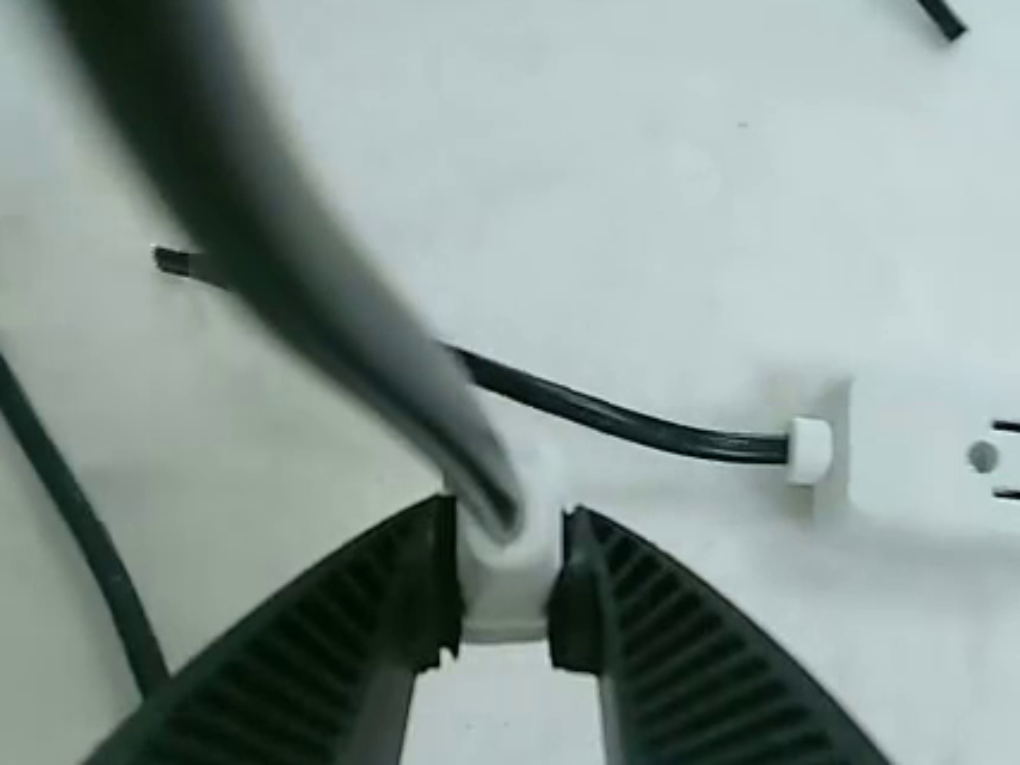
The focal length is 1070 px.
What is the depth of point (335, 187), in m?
0.214
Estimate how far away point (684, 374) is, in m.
0.206
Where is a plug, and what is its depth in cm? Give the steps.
Position in the image: (949, 464)
Opposite edges: (957, 548), (974, 388)
Size in pixels = √((974 - 957)² + (548 - 388)²) = 161 px
Real size ≈ 2.8 cm
Depth = focal length × real size / size in pixels = 1070 × 2.8 / 161 = 18.6 cm
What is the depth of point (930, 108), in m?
0.225
